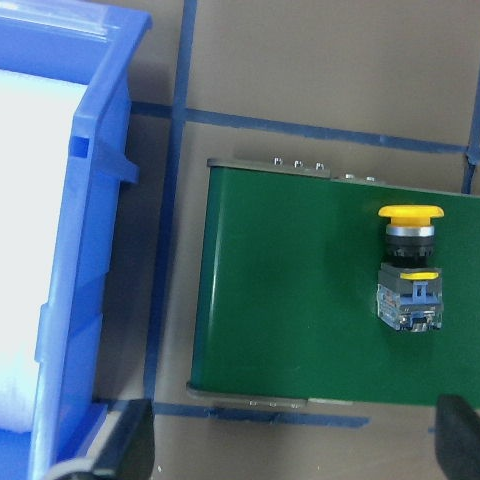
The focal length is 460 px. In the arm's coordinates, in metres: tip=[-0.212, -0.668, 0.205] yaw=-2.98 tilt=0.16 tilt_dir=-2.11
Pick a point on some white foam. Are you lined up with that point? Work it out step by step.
White foam: at (2, 124)
Spot straight below the gripper: (253, 331)
Gap right in the image ≈ -0.171 m
Gap up in the image ≈ 0.145 m
Image right, in the arm's axes = (cos(yaw), sin(yaw)) = (cos(-2.98), sin(-2.98)) = (-0.987, -0.161)
Image up, in the arm's axes = (-sin(yaw), cos(yaw)) = (0.161, -0.987)
Move = gap right × image right + gap up × image up = -0.171 × (-0.987, -0.161) + 0.145 × (0.161, -0.987) = (0.192, -0.116) m
Target = tip + move = (-0.212, -0.668) + (0.192, -0.116) = (-0.020, -0.784) m
Length of the move = √(0.192² + (-0.116)²) = 0.224 m
Lined up (within 0.02 m)? 0.224 ≥ 0.02, so no
